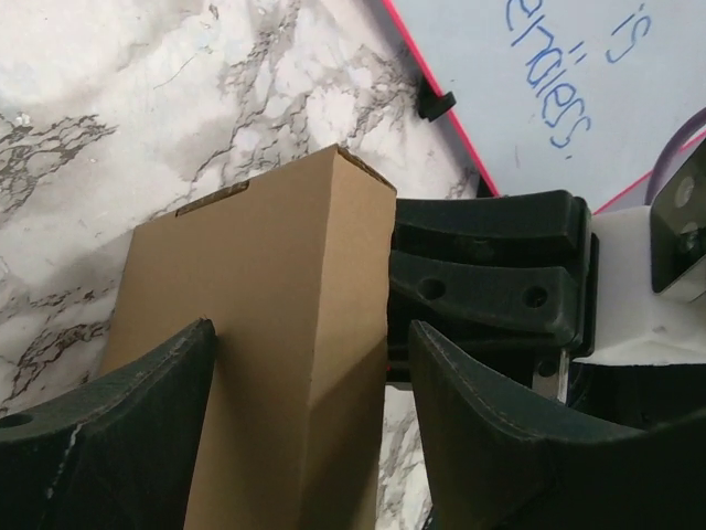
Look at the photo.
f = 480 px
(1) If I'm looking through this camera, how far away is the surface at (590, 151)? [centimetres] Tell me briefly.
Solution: Seen from the camera, the surface at (590, 151) lies at a depth of 54.9 cm.
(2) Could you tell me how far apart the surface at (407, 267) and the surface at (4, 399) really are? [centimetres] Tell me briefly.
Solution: The surface at (407, 267) and the surface at (4, 399) are 15.8 cm apart.
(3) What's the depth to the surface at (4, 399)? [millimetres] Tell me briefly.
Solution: The estimated depth of the surface at (4, 399) from the camera is 172 mm.
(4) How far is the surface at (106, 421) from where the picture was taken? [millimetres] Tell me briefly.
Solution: The depth of the surface at (106, 421) is 74 mm.
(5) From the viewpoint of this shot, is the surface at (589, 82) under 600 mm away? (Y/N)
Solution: Y
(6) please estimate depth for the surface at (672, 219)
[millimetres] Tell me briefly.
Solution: Seen from the camera, the surface at (672, 219) lies at a depth of 156 mm.
